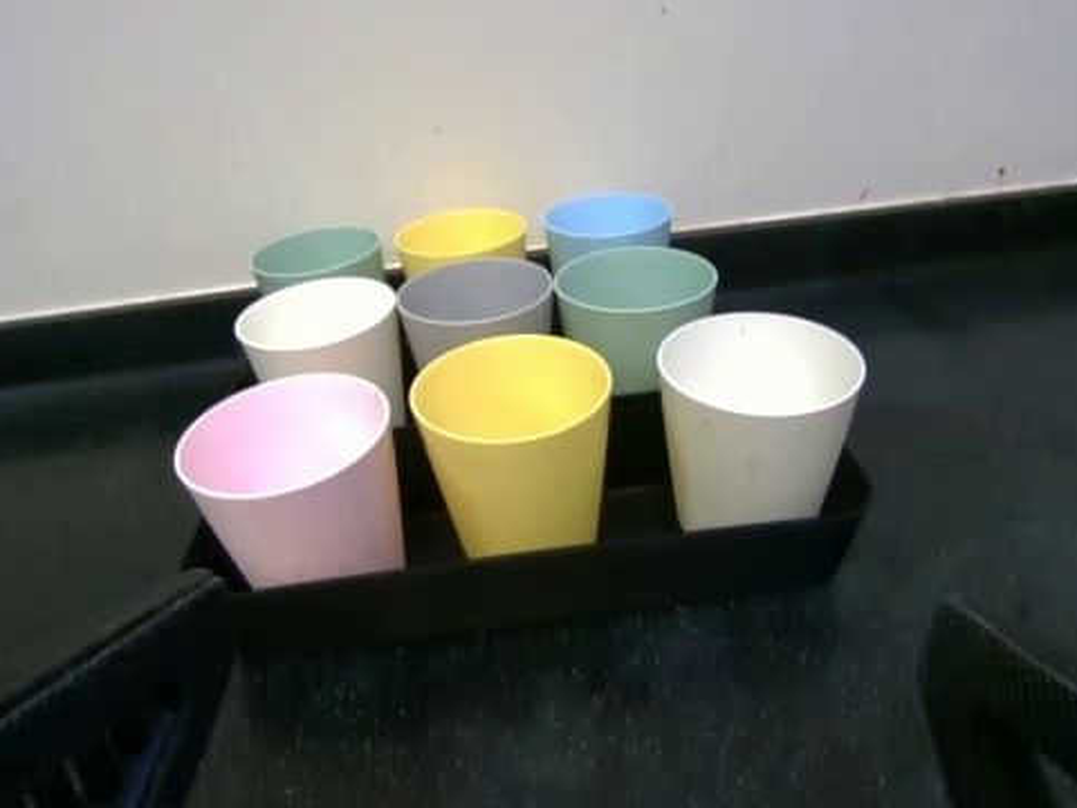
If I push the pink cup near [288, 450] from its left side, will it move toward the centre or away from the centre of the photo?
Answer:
Toward the centre
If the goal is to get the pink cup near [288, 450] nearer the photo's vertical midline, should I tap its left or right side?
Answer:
Left
